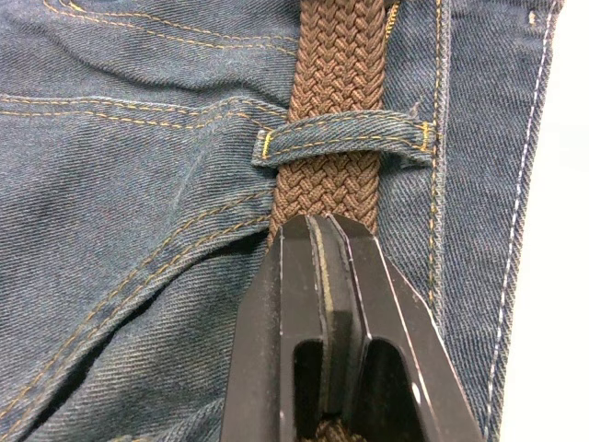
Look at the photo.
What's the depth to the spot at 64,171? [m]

0.108 meters

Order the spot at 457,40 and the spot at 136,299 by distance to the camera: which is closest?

the spot at 136,299

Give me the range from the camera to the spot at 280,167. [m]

0.096 meters

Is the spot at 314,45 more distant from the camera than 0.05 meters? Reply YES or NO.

YES

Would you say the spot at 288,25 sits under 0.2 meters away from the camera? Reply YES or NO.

YES

